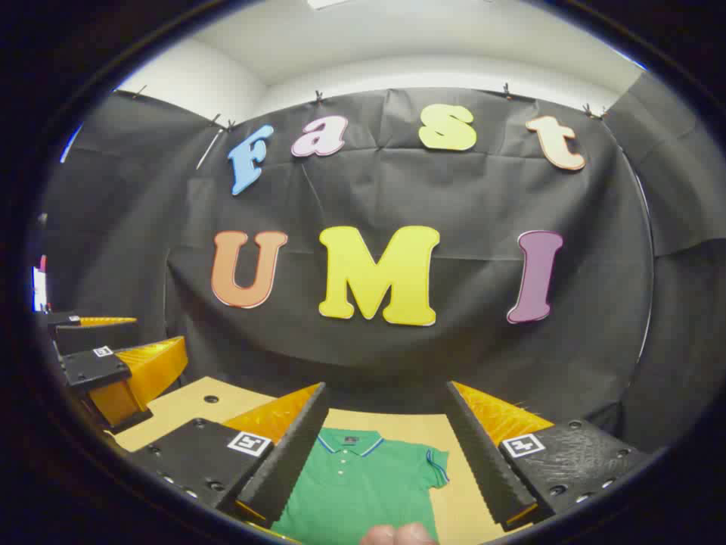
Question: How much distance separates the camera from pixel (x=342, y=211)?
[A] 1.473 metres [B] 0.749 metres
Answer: [B] 0.749 metres

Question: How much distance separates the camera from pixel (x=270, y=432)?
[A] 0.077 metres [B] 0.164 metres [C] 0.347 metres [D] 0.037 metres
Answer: [A] 0.077 metres

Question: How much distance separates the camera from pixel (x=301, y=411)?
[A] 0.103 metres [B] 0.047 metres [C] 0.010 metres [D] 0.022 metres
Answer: [A] 0.103 metres

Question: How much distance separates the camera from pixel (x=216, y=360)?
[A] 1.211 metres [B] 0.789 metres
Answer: [B] 0.789 metres

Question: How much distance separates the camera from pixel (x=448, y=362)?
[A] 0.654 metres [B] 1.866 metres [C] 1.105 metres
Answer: [A] 0.654 metres

